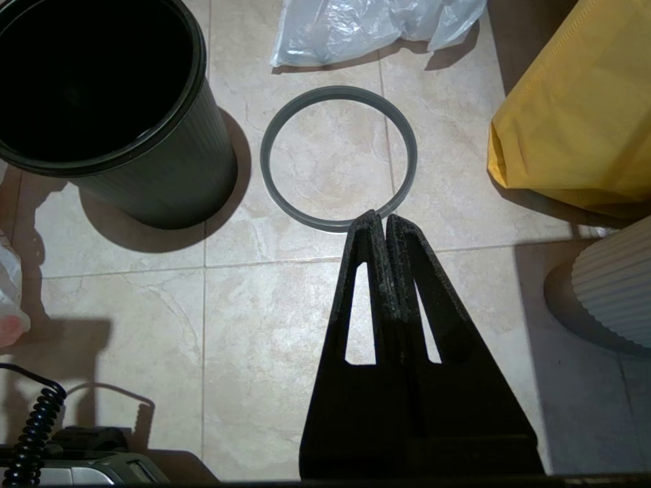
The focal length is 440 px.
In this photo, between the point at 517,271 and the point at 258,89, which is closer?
the point at 517,271

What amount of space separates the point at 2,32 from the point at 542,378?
81.3 centimetres

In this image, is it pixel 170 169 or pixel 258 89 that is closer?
pixel 170 169

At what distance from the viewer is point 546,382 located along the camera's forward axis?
614 millimetres

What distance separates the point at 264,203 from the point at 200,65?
0.27 m

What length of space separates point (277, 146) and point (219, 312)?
0.28m

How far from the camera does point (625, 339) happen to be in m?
0.56

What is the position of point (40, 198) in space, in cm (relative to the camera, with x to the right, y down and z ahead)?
(-46.1, -7.4, 73.3)

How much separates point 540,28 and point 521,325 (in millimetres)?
540

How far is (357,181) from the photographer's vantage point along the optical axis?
71.4cm

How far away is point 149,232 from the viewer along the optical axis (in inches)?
27.97

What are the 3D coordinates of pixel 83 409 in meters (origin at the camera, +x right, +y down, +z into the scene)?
(-0.343, 0.236, 0.638)

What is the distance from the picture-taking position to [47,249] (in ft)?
2.32

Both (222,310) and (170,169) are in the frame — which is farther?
(222,310)

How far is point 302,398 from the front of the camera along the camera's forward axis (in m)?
0.63

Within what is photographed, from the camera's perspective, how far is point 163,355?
2.146 feet

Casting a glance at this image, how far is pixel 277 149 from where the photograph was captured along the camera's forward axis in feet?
2.42

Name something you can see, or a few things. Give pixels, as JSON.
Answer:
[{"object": "ring", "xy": [337, 93]}]
